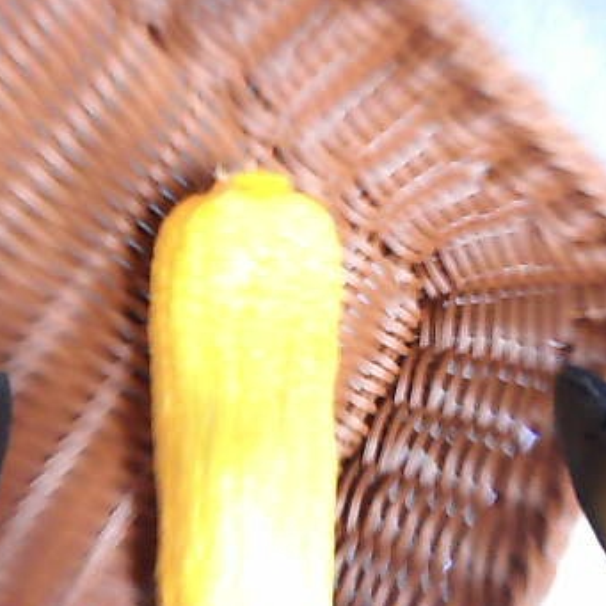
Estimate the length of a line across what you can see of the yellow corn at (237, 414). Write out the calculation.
Actual span ≈ 4.6 cm
Opposite edges: (151, 412), (334, 417)
Span in pixels = √((334 - 151)² + (417 - 412)²) = 183 px
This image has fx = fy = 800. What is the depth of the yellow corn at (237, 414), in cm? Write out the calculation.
Depth = focal length · actual span / span in pixels = 800 · 4.6 / 183 = 20.1 cm
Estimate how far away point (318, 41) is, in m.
0.222
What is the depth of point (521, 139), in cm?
21.7
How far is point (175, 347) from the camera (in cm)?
19.6
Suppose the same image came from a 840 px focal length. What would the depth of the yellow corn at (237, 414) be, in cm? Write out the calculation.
Depth = focal length · actual span / span in pixels = 840 · 4.6 / 183 = 21.1 cm
